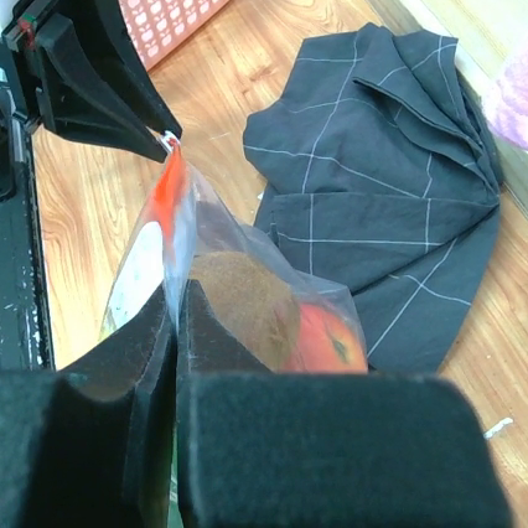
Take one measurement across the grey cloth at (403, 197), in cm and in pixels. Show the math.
True span ≈ 18.8 cm
Endpoints: (257, 219), (500, 183)
Apparent span = √((500 − 257)² + (219 − 183)²) = 246 px
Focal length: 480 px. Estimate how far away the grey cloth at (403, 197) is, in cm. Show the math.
Depth = focal length × true span / apparent span = 480 × 18.8 / 246 = 36.7 cm
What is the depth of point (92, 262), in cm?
46.5
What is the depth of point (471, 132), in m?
0.38
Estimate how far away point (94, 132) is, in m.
0.34
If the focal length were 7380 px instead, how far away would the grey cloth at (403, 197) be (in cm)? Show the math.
Depth = focal length × true span / apparent span = 7380 × 18.8 / 246 = 564.0 cm
